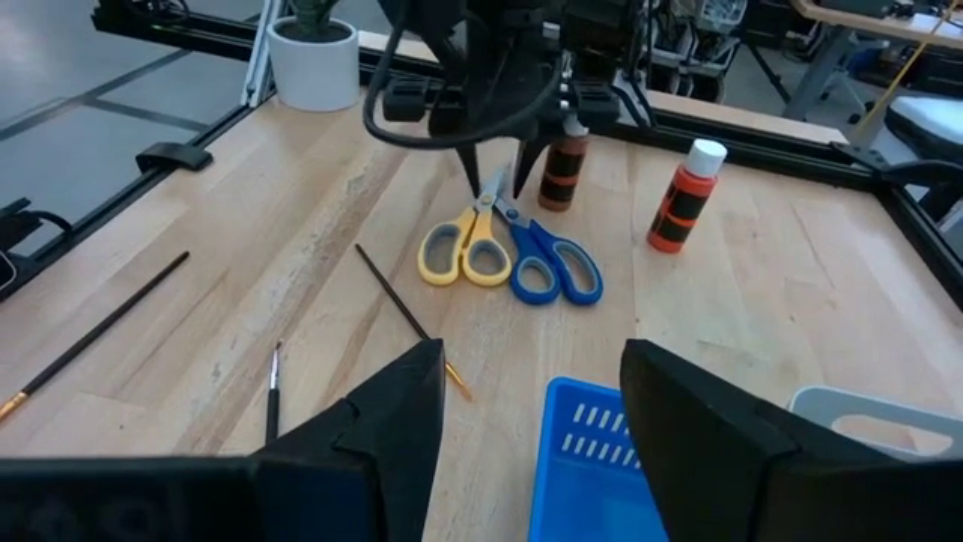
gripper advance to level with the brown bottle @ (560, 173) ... 13.4 inches
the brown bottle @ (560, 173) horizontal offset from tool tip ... 2.2 inches to the right
